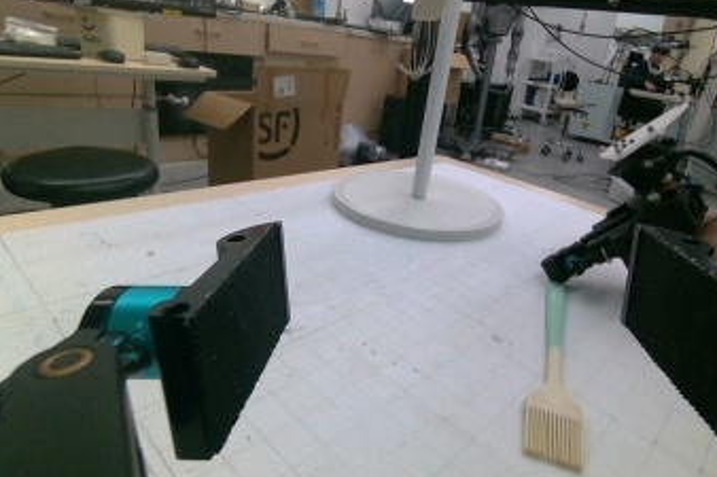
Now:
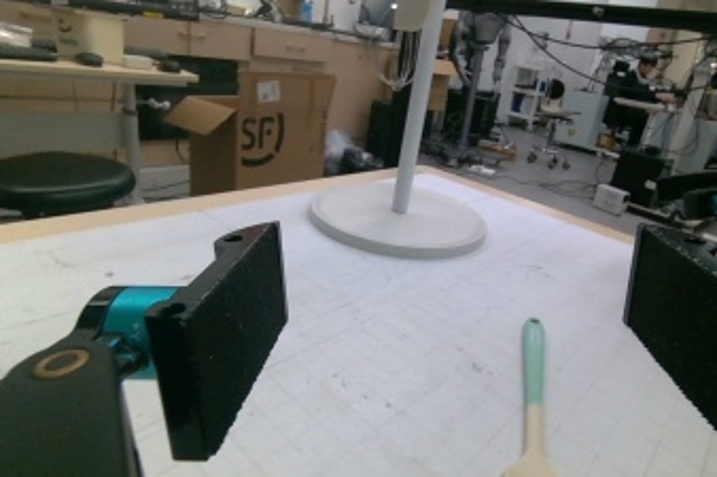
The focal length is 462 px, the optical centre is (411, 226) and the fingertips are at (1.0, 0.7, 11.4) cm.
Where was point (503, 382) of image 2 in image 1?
[524, 352]
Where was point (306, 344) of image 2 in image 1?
[336, 316]
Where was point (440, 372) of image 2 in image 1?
[463, 342]
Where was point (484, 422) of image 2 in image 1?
[506, 387]
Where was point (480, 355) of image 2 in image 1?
[501, 328]
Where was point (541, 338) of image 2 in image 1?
[564, 298]
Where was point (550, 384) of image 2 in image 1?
[568, 353]
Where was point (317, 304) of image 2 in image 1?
[344, 281]
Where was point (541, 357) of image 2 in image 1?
[563, 314]
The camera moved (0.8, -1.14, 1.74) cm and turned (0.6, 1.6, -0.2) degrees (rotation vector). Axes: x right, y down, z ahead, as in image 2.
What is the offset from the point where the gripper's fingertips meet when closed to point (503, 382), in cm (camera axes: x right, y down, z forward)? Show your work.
Match in image 1: (524, 352)
Lens distortion: small
Corrected for the turn = (524, 352) rotated by (-0.6, -1.6, 0.2) degrees = (510, 357)
Disparity in y = 357 - 382 = -25 px
Pixels from centre = 357 - 226 = 131 px
Depth = (focal length * move down - pixels from centre * move ahead) / disparity = (462 * (-1.14) - 131 * 1.74) / (-25) = (-526.68 - 227.94) / (-25) = -754.62 / (-25) = 30.2 cm
Right of the camera = (x - centre x) * depth / focal length = (503 - 411) * 30.2 / 462 = 6.0 cm
Down from the camera = (y - centre y) * depth / focal length = (382 - 226) * 30.2 / 462 = 10.2 cm
Offset = (right, down, depth) - fingertips = (6.0, 10.2, 30.2) - (1.0, 0.7, 11.4) = (5.0, 9.5, 18.8) cm
Is that point where the fingertips would close? no
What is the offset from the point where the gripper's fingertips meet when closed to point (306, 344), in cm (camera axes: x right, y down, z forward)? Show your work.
Match in image 1: (336, 316)
Lens distortion: small
Corrected for the turn = (336, 316) rotated by (-0.6, -1.6, 0.2) degrees = (322, 321)
Disparity in y = 321 - 344 = -23 px
Pixels from centre = 321 - 226 = 95 px
Depth = (focal length * move down - pixels from centre * move ahead) / disparity = (462 * (-1.14) - 95 * 1.74) / (-23) = (-526.68 - 165.3) / (-23) = -691.98 / (-23) = 30.1 cm
Right of the camera = (x - centre x) * depth / focal length = (306 - 411) * 30.1 / 462 = -6.8 cm
Down from the camera = (y - centre y) * depth / focal length = (344 - 226) * 30.1 / 462 = 7.7 cm
Offset = (right, down, depth) - fingertips = (-6.8, 7.7, 30.1) - (1.0, 0.7, 11.4) = (-7.8, 7.0, 18.7) cm
Is that point where the fingertips would close? no
